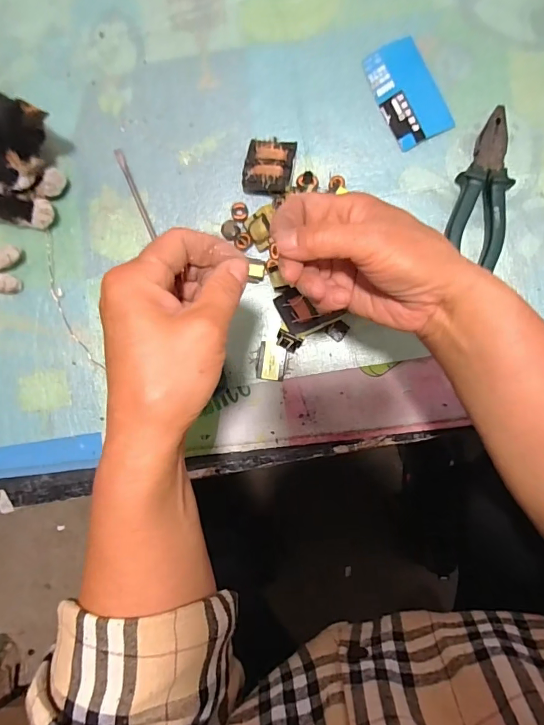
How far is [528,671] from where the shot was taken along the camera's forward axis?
22.2 centimetres

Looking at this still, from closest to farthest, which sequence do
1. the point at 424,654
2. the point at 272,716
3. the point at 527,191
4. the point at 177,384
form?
the point at 177,384
the point at 272,716
the point at 424,654
the point at 527,191

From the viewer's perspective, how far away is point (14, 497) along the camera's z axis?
19.67 inches

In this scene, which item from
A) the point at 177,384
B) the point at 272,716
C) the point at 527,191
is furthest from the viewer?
the point at 527,191

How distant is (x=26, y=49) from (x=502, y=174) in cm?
54.0

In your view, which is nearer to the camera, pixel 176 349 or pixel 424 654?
pixel 176 349

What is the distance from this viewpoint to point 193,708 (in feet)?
0.804

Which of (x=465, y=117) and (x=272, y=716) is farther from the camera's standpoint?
(x=465, y=117)

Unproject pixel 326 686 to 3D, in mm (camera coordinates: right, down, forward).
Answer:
(32, 193, 260)

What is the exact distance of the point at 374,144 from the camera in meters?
0.461

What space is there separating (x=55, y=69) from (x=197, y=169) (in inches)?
7.84

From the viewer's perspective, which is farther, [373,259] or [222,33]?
[222,33]

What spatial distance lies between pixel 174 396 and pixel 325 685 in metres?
0.199

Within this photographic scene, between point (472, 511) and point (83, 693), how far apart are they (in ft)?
1.082

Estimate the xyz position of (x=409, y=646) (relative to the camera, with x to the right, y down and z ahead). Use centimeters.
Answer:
(8.7, 18.2, 27.9)

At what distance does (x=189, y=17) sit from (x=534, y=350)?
497 mm

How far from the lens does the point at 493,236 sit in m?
0.436

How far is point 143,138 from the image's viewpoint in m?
0.482

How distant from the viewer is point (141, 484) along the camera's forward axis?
218mm

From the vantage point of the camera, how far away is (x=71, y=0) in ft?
1.625

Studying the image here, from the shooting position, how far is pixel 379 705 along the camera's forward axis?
0.761 feet

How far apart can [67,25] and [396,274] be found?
510mm

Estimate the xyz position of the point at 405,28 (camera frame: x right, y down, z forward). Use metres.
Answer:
(0.138, -0.346, 0.453)
